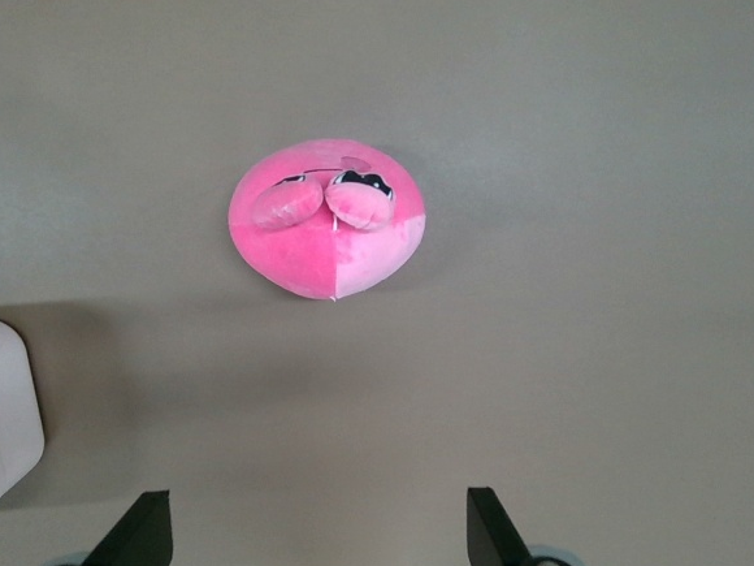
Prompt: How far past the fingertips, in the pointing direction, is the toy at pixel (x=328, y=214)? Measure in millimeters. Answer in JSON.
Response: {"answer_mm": 266}

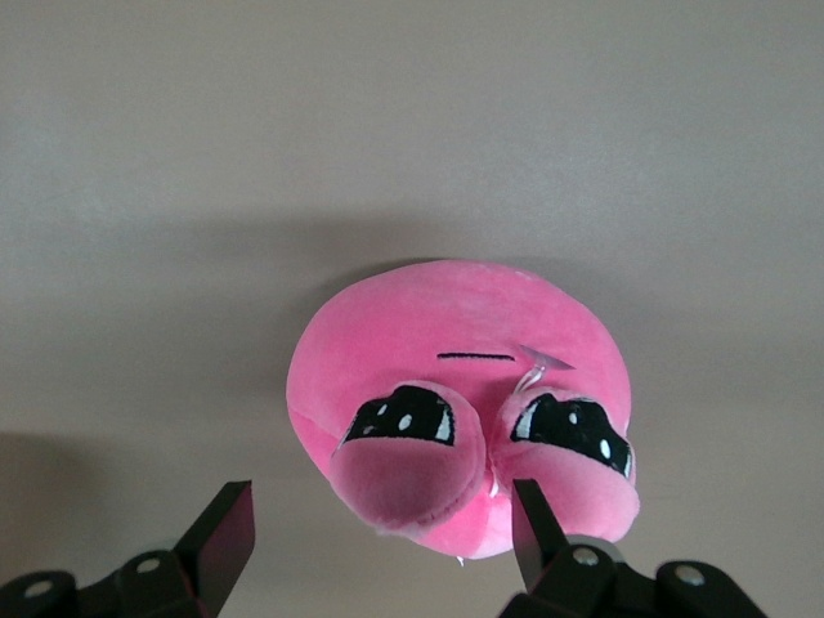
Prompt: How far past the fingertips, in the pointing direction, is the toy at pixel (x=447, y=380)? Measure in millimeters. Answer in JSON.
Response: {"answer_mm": 46}

